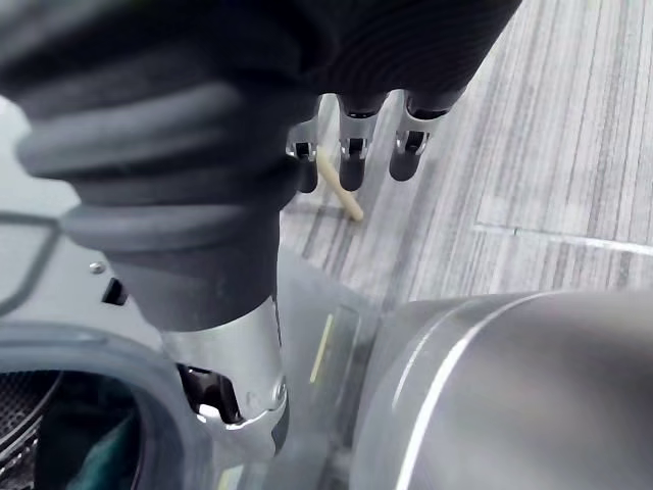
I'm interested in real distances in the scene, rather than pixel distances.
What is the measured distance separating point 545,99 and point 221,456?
744mm

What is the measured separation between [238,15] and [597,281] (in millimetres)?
566

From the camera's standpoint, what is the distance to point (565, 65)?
557 mm

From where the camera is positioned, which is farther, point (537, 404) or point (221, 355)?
point (537, 404)

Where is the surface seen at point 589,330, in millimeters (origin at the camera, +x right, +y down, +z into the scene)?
(149, 41, 168)

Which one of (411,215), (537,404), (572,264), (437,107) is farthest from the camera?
(411,215)

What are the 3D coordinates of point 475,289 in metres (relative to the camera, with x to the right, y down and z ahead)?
(0.253, 0.053, 0.495)

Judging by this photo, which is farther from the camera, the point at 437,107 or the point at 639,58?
the point at 639,58

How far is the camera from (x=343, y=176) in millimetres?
179

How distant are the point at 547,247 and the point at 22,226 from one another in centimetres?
59.7

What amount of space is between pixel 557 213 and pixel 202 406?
58.2 cm

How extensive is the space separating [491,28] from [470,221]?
1.722 ft

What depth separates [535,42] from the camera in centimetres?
60.1

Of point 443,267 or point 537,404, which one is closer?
point 537,404

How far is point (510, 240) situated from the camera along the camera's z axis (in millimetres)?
498

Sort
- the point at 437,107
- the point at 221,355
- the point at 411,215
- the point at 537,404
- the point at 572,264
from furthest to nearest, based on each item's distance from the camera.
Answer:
the point at 411,215, the point at 572,264, the point at 537,404, the point at 437,107, the point at 221,355

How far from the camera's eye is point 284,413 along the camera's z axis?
0.272ft

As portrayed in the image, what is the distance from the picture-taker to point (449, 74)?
0.077m

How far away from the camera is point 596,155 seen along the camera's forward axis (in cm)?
48.4

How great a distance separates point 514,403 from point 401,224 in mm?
468

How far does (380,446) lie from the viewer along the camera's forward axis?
0.169 m

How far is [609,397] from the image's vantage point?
0.138m

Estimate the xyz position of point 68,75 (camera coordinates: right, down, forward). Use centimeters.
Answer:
(-3.3, -2.4, 4.0)
